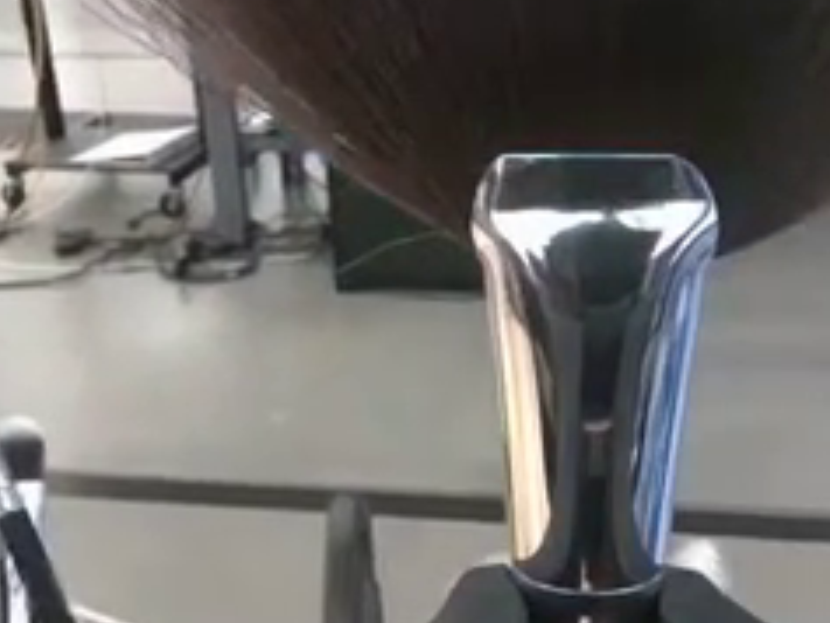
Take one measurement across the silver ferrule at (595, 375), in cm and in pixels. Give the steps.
Physical span ≈ 3.6 cm
Opposite edges: (595, 155), (595, 596)
Apparent span = 596 − 155 = 441 px
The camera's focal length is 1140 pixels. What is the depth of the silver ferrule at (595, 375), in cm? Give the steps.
Depth = focal length × physical span / apparent span = 1140 × 3.6 / 441 = 9.3 cm
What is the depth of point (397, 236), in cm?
268.1
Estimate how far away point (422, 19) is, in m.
0.09
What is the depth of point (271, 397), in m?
2.27
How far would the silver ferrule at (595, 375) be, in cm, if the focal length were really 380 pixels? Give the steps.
Depth = focal length × physical span / apparent span = 380 × 3.6 / 441 = 3.1 cm
